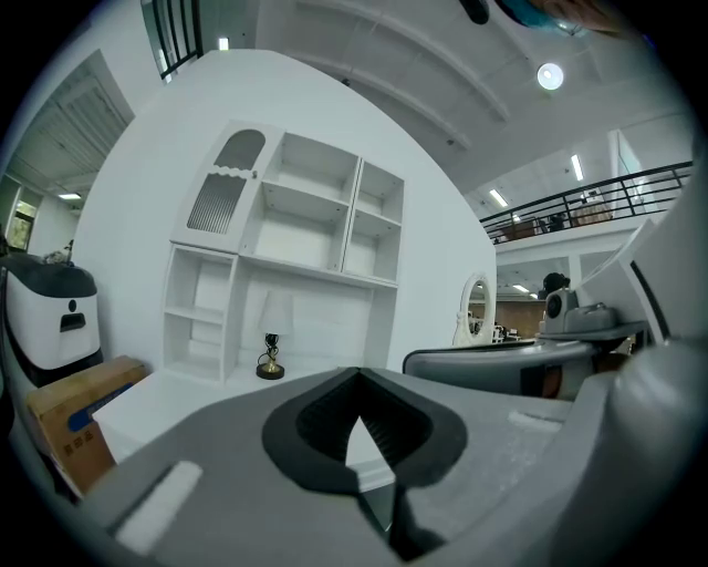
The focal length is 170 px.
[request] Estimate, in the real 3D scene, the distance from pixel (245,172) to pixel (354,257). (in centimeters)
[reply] 68.0 cm
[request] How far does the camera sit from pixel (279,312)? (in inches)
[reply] 25.2 in
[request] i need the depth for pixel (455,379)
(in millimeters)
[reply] 72 mm
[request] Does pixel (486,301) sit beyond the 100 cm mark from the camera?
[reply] yes
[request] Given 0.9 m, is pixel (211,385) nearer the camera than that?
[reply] yes
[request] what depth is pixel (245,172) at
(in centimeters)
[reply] 51.9 cm
